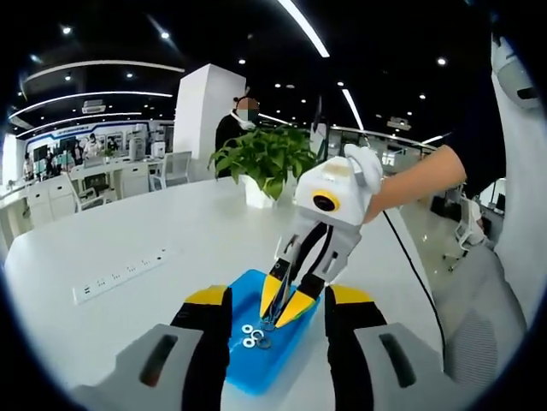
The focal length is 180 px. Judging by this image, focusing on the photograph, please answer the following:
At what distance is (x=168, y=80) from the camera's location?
2843mm

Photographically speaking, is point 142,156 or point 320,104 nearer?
point 320,104

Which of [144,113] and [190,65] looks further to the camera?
[144,113]

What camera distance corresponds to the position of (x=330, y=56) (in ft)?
7.011

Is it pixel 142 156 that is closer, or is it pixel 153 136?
pixel 142 156

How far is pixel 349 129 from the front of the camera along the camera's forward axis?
511.7 cm

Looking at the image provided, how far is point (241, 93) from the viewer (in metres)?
3.150

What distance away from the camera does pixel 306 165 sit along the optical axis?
2.040ft

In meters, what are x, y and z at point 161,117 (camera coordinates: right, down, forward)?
(-3.773, -2.890, 4.474)

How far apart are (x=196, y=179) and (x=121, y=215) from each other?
2543 millimetres

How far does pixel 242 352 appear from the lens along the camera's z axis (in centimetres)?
17.4

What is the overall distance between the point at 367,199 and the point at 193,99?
351.8 centimetres

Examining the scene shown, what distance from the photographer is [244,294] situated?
26.2 cm

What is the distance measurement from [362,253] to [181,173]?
251.7cm

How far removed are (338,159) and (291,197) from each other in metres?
0.754

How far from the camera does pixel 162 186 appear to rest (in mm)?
2014

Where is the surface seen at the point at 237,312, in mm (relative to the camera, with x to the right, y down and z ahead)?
(-61, 163, 239)

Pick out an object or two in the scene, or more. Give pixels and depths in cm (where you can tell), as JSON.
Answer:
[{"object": "container", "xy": [265, 364]}, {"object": "potted plant", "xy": [265, 162], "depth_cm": 59.3}]
